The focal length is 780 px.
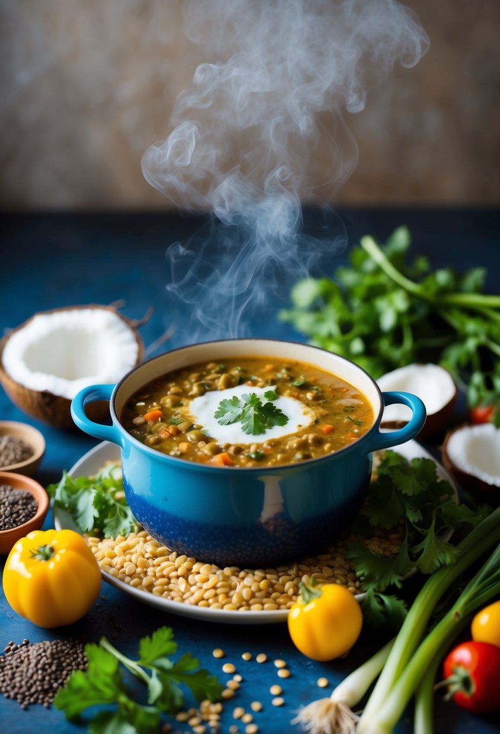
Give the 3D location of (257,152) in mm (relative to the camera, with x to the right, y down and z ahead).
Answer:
(48, -1421, 5148)

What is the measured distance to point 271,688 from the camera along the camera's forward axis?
1860 millimetres

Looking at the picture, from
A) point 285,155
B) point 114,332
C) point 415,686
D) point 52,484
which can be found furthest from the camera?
point 285,155

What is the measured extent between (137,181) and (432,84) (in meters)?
1.98

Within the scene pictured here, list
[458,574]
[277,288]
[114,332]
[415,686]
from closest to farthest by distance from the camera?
[415,686], [458,574], [114,332], [277,288]

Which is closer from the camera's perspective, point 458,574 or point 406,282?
point 458,574

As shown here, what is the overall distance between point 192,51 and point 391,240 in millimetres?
1830

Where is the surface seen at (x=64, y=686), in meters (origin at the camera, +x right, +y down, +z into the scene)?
(-0.44, 0.76, 1.85)

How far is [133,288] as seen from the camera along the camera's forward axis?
13.6ft

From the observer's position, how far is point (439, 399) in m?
2.97

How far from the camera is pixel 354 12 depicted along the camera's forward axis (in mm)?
4355

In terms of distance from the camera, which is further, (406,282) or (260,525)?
(406,282)

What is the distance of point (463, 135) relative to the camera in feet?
16.4

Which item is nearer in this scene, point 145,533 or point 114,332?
point 145,533

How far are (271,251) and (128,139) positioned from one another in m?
1.71

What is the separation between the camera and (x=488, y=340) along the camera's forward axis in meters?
3.27

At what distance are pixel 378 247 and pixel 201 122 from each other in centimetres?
164

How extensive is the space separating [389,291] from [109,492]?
1807 mm

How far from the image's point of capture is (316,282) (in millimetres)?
3812

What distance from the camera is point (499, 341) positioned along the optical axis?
3.34 metres

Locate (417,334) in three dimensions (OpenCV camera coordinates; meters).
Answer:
(0.77, -0.15, 3.57)

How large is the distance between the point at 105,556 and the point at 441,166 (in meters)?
3.83

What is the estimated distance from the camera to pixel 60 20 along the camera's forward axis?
4.63 m
